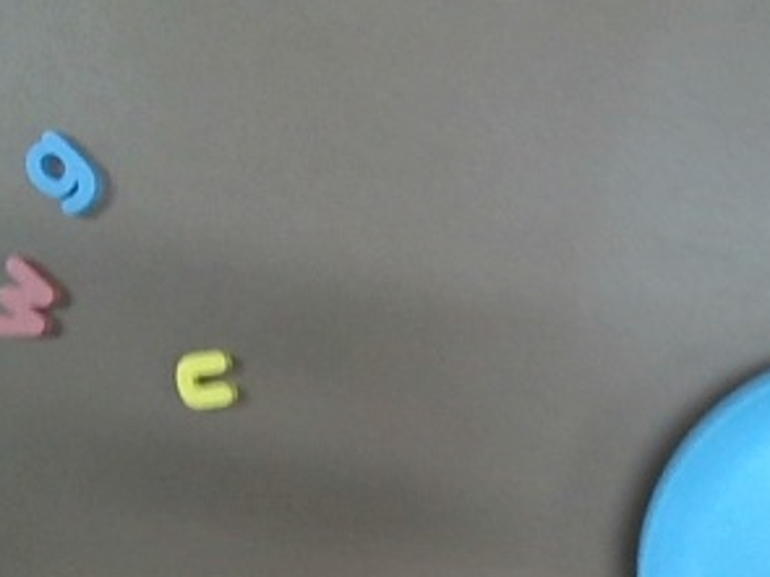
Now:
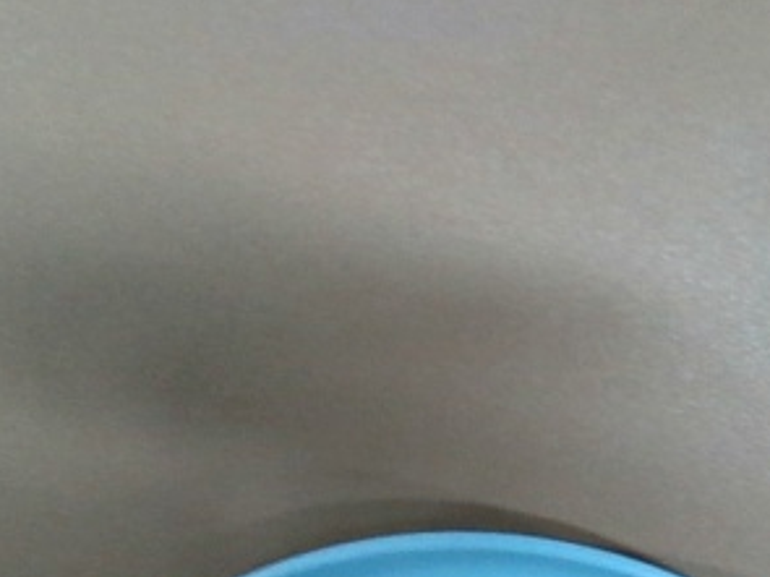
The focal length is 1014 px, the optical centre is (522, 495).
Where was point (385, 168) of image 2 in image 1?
out of view
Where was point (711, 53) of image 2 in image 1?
out of view
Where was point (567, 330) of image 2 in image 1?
out of view
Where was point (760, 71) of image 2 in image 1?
out of view
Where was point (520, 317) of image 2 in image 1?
out of view
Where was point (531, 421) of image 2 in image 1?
out of view
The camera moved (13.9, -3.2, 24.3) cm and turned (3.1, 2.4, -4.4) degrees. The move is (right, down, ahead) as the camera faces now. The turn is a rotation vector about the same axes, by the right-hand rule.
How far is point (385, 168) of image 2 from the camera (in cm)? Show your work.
Same point in image 1: out of view, so can't triangulate
Estimated depth ≈ 19.3 cm
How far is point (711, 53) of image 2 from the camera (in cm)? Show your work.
Same point in image 1: out of view, so can't triangulate
Estimated depth ≈ 18.7 cm
